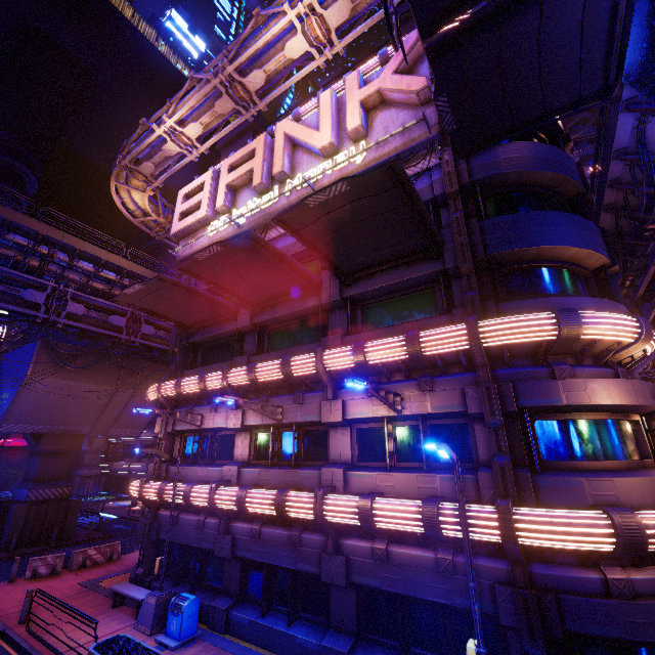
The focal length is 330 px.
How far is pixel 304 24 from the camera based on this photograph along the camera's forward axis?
1517 centimetres

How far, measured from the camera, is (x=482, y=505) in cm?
819

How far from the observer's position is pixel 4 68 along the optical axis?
5616 cm

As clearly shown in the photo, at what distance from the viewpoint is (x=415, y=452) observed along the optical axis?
34.4 feet

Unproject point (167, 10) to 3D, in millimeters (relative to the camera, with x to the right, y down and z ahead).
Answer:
(-37627, -74413, 76938)

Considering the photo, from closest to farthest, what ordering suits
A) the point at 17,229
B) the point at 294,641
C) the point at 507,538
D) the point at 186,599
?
the point at 507,538 < the point at 294,641 < the point at 186,599 < the point at 17,229

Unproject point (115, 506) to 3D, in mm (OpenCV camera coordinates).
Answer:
(-25654, 21574, 39562)

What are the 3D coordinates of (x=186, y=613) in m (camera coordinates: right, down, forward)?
(-4.81, 9.78, 11.20)

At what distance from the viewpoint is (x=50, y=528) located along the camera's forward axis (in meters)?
23.7

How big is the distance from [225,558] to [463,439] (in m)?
9.85

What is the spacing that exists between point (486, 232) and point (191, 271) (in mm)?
10769

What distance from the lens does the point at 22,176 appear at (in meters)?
49.2

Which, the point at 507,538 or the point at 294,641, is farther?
the point at 294,641

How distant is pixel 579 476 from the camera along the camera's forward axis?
784 centimetres

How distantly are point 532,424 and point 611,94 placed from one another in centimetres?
940

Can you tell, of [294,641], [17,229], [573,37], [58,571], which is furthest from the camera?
[17,229]

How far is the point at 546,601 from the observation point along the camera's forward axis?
7.22 m

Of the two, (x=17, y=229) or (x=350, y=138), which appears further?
(x=17, y=229)

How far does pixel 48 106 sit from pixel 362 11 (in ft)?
222

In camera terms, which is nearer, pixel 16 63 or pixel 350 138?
pixel 350 138

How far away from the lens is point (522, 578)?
24.7ft

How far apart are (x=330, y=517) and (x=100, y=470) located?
55.3 metres

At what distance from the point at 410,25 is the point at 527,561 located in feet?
82.2
